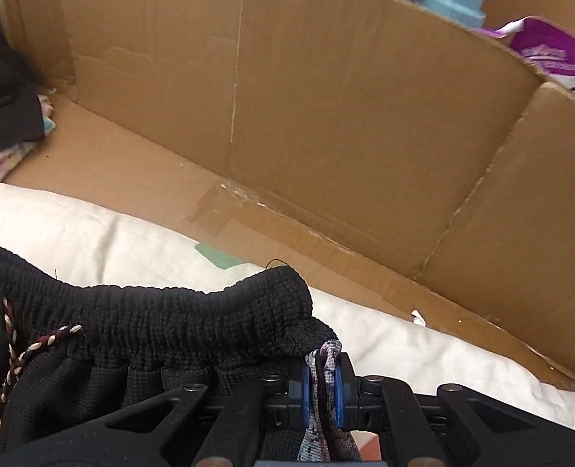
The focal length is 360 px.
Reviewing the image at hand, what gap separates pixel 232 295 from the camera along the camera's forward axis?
14.7 cm

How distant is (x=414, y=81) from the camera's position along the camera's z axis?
204 millimetres

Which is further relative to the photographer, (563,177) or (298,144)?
(298,144)

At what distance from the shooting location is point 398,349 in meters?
0.256

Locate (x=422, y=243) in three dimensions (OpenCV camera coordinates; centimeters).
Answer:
(11.0, 0.7, 28.1)

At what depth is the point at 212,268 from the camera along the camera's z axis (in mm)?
286

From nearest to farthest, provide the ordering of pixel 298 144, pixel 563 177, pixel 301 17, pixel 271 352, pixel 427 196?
pixel 271 352
pixel 563 177
pixel 301 17
pixel 427 196
pixel 298 144

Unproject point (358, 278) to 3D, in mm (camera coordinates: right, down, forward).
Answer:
(61, 39, 310)

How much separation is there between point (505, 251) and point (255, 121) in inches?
9.01

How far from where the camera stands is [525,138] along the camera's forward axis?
17.6cm

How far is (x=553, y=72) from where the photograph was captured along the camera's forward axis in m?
0.181

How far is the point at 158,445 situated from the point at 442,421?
0.064 m

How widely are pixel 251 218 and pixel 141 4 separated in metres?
0.246

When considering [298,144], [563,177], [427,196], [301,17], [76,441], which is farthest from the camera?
[298,144]

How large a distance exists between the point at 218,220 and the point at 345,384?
26.1 centimetres

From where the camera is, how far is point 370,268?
1.044 feet

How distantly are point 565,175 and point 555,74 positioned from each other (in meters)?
0.079

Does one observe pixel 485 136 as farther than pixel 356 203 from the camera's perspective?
No

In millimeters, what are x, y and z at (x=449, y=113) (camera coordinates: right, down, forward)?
(99, -78, 204)

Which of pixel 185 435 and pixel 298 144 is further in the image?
pixel 298 144

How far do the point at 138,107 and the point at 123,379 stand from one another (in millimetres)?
326

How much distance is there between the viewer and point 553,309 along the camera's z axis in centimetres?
23.4

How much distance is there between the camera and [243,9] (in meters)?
0.236
